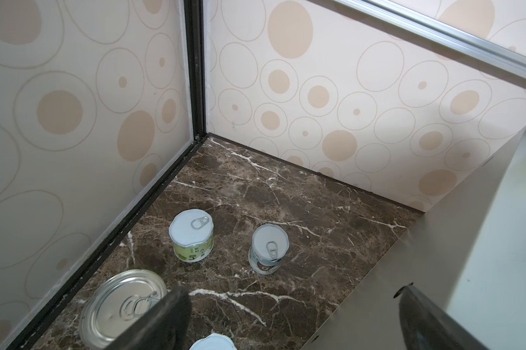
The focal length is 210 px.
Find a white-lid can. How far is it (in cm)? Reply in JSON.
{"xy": [190, 229], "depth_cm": 39.1}
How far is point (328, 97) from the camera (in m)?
0.566
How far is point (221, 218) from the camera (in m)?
0.491
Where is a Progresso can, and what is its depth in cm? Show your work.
Location: (270, 246)
Opposite edges: (252, 241), (283, 257)
Apparent size = sqrt((283 - 252)^2 + (257 - 241)^2) = 35 px
Physical size: about 6.7 cm
Distance from the camera = focal length * physical size / apparent size = 210 * 6.7 / 35 = 40.2 cm
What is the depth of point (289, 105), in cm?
59.9
